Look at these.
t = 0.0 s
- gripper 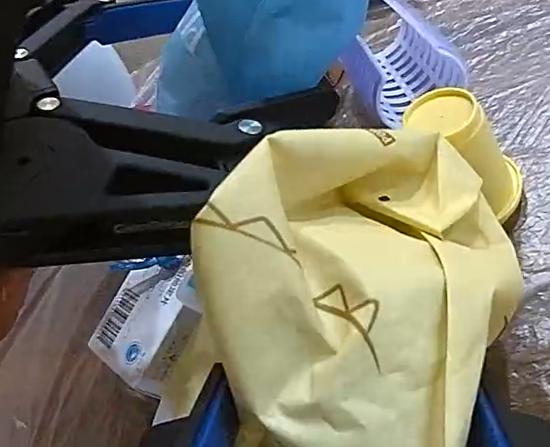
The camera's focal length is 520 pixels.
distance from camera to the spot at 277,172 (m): 0.11
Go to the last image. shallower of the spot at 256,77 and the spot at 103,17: spot at 256,77
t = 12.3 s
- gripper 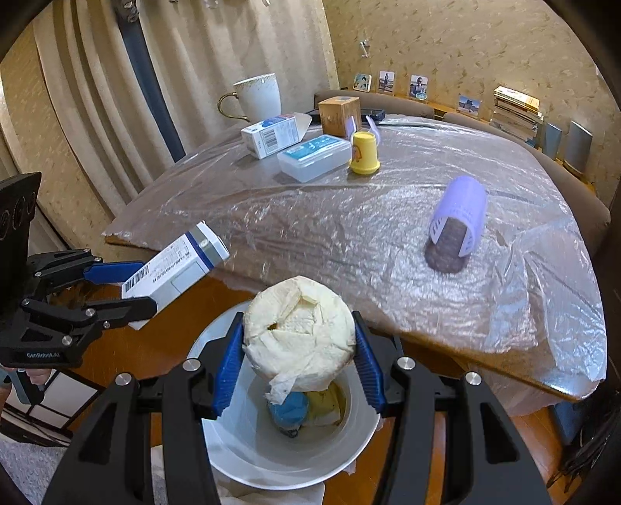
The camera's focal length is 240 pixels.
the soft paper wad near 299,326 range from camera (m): 0.10
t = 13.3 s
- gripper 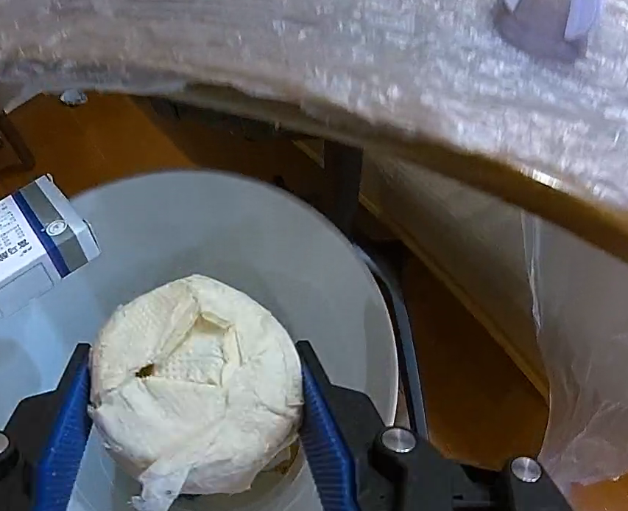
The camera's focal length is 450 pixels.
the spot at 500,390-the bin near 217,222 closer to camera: bin near 217,222
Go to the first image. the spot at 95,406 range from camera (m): 0.22
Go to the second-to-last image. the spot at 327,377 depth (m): 0.09
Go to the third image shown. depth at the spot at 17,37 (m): 0.14
